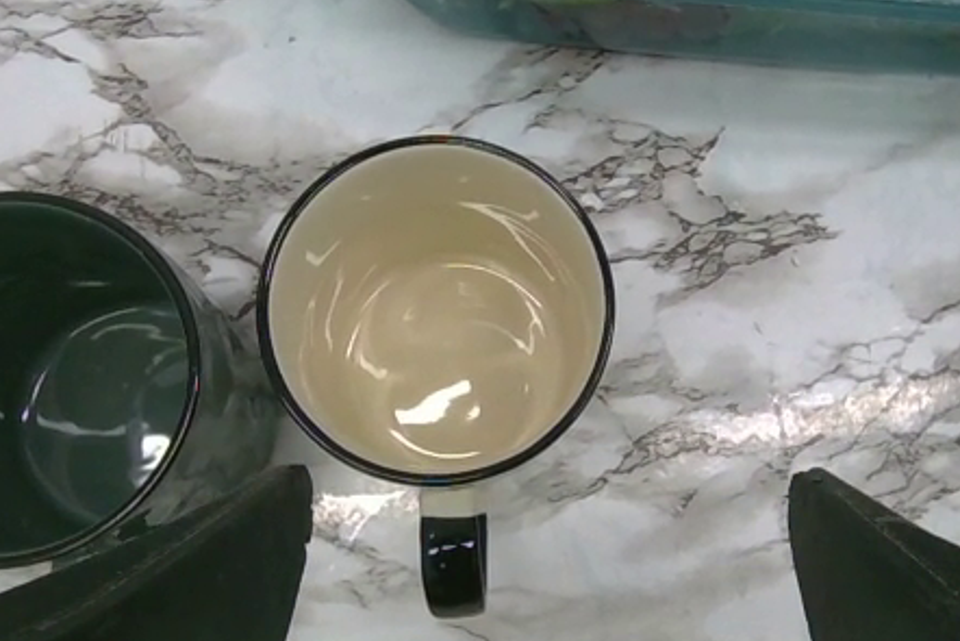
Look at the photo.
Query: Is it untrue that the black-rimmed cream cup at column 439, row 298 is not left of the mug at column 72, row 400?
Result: no
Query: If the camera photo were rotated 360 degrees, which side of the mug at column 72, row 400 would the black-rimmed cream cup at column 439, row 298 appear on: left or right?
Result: right
